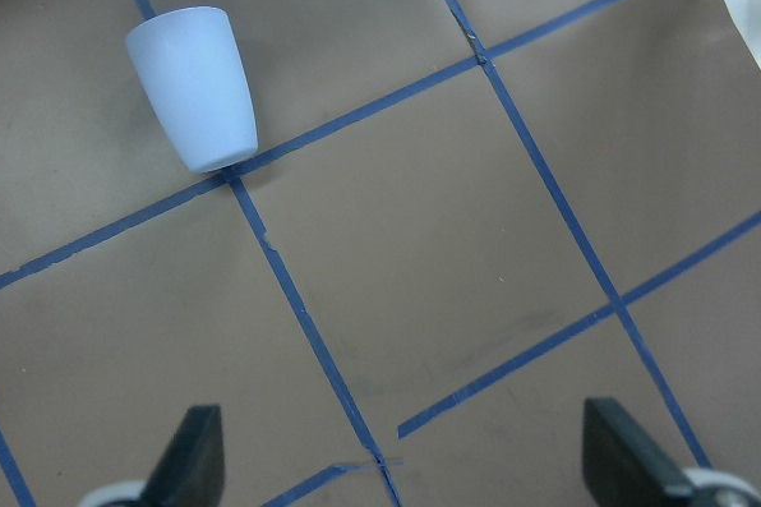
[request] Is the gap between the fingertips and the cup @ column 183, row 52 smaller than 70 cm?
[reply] Yes
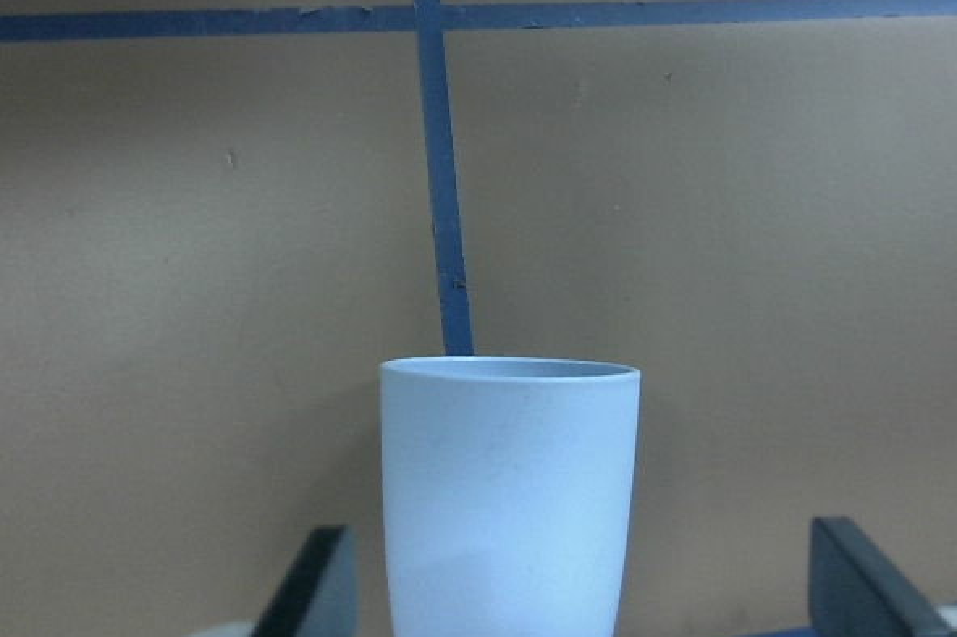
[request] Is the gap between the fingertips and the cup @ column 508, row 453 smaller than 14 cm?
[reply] Yes
